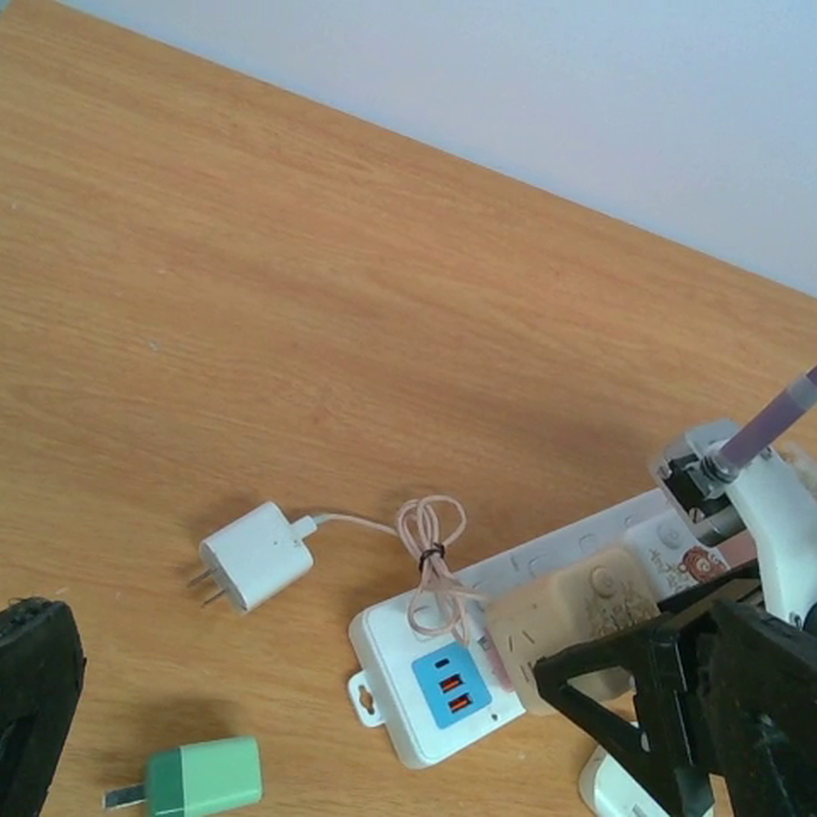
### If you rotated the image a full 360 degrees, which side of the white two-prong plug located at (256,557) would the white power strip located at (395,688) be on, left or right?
right

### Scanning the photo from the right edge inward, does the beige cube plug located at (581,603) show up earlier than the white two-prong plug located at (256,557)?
yes

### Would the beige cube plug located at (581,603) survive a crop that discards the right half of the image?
no

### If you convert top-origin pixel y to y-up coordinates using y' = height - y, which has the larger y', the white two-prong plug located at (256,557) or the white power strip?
the white two-prong plug

